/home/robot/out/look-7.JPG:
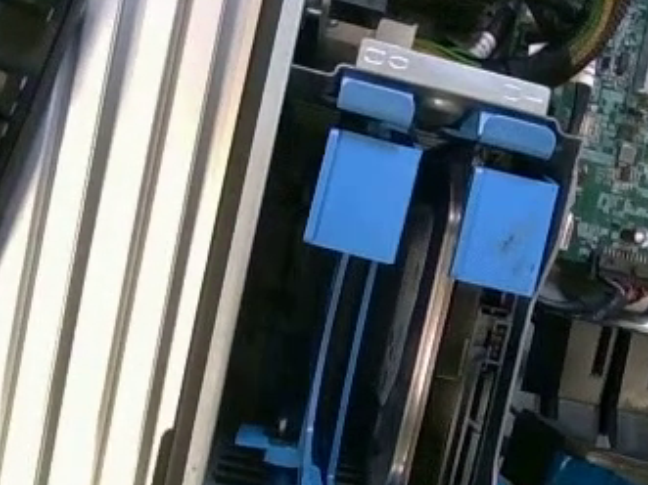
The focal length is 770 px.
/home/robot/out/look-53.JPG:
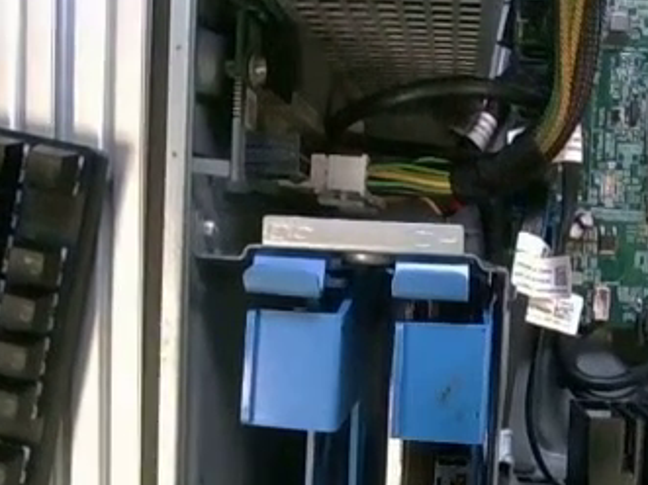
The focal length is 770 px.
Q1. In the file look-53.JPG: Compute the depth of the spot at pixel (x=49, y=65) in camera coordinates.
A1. 0.357 m from the camera.

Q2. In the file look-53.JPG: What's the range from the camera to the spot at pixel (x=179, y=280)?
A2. Around 0.162 m.

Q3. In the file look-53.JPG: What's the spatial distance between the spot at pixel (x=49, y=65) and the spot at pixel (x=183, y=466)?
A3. Best guess: 0.248 m.

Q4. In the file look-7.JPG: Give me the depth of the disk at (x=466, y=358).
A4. Somewhere near 0.181 m.

